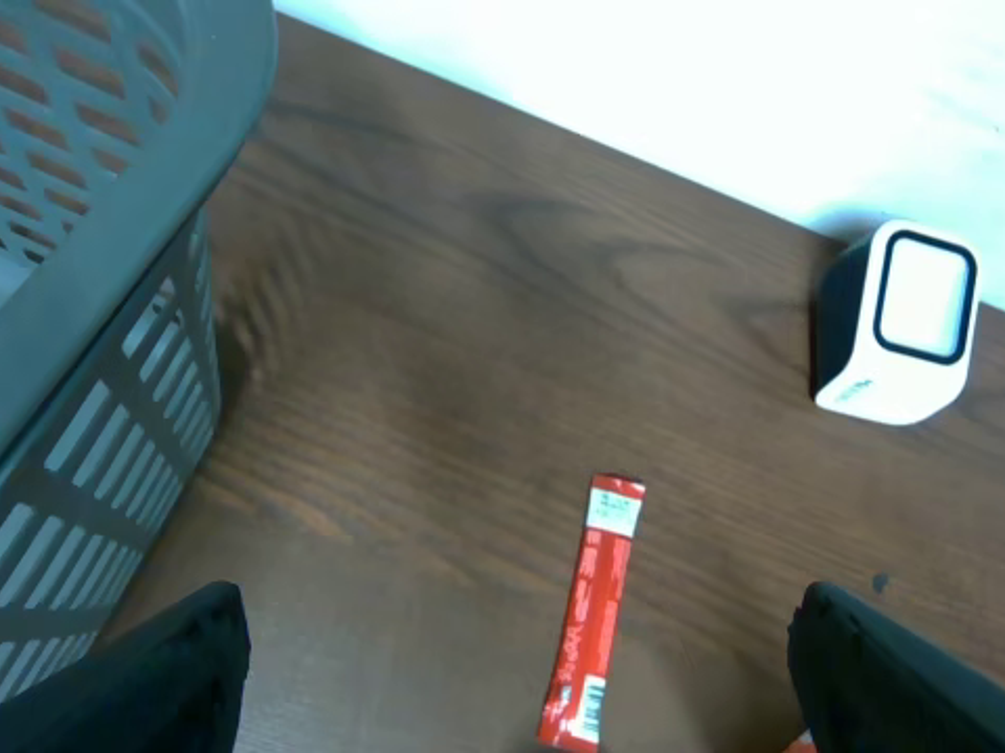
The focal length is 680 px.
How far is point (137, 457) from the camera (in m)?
0.273
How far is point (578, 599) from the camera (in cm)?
40.5
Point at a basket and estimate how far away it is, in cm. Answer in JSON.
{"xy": [49, 118], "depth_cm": 24.8}
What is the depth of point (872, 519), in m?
0.475
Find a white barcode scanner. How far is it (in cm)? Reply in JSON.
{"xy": [897, 304], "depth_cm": 45.4}
